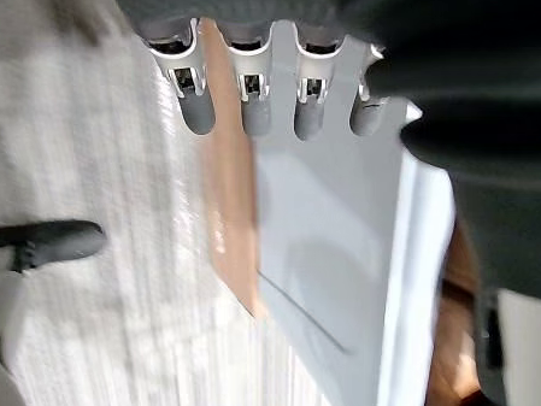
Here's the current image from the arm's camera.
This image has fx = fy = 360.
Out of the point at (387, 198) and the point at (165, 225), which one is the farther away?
The point at (165, 225).
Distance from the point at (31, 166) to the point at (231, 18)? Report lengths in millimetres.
571 mm.
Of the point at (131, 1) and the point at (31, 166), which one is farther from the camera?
The point at (31, 166).
